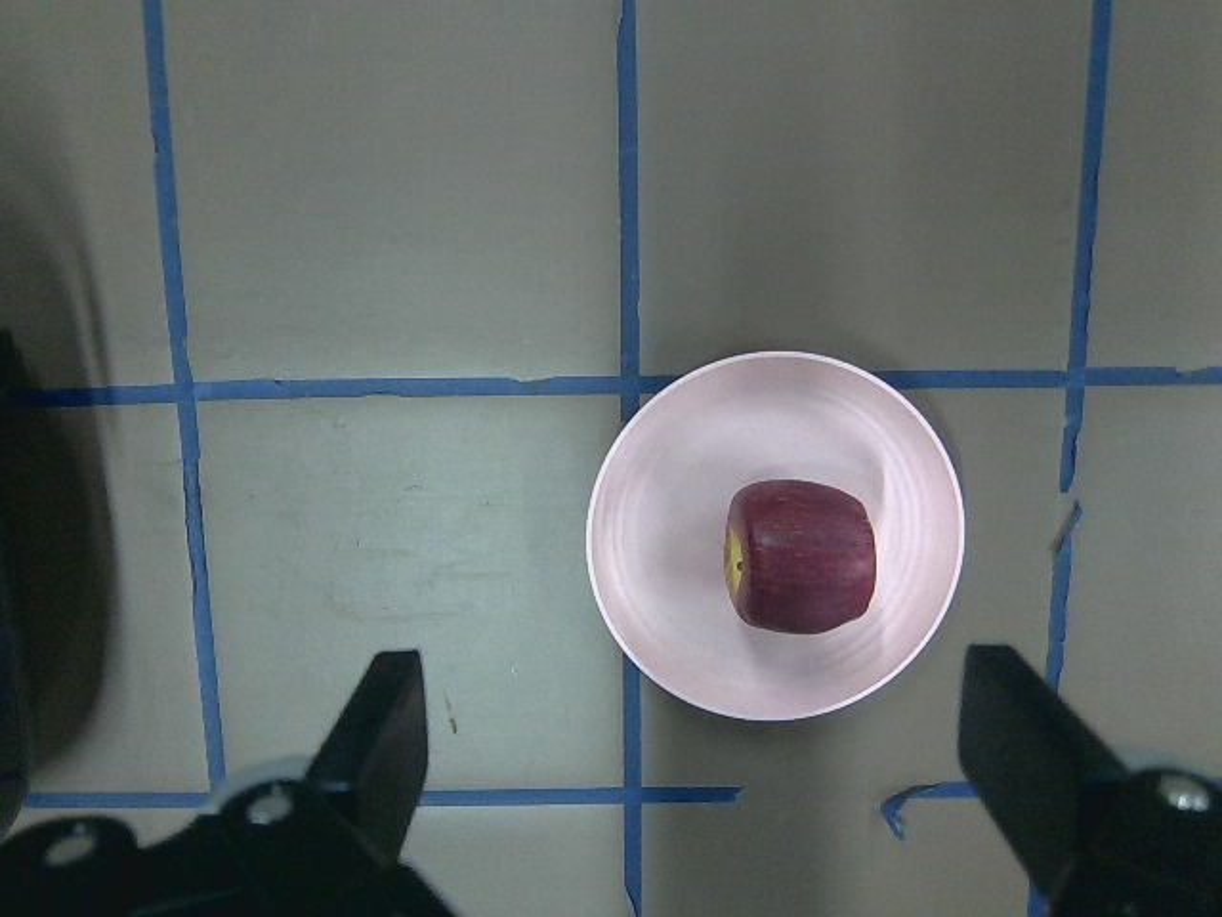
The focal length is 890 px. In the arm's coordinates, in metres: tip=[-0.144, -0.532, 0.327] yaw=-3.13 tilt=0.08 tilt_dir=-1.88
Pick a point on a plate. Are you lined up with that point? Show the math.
Plate: pixel (749, 419)
Spot straight below the gripper: (647, 451)
Error right in the image ≈ 0.055 m
Error up in the image ≈ 0.015 m
Image right, in the arm's axes = (cos(yaw), sin(yaw)) = (cos(-3.13), sin(-3.13)) = (-1.000, -0.012)
Image up, in the arm's axes = (-sin(yaw), cos(yaw)) = (0.012, -1.000)
Move = error right × image right + error up × image up = 0.055 × (-1.000, -0.012) + 0.015 × (0.012, -1.000) = (-0.055, -0.016) m
Goal = tip + move = (-0.144, -0.532) + (-0.055, -0.016) = (-0.199, -0.548) m
Distance to move = √((-0.055)² + (-0.016)²) = 0.057 m
Lined up (within 0.02 m)? 0.057 ≥ 0.02, so no
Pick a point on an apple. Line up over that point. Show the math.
Apple: pixel (799, 535)
Spot straight below the gripper: (647, 451)
Error right in the image ≈ 0.069 m
Error up in the image ≈ -0.032 m
Image right, in the arm's axes = (cos(yaw), sin(yaw)) = (cos(-3.13), sin(-3.13)) = (-1.000, -0.012)
Image up, in the arm's axes = (-sin(yaw), cos(yaw)) = (0.012, -1.000)
Move = error right × image right + error up × image up = 0.069 × (-1.000, -0.012) + (-0.032) × (0.012, -1.000) = (-0.069, 0.031) m
Goal = tip + move = (-0.144, -0.532) + (-0.069, 0.031) = (-0.213, -0.501) m
Distance to move = √((-0.069)² + 0.031²) = 0.076 m
Lined up before the move (within 0.02 m)? 0.076 ≥ 0.02, so no
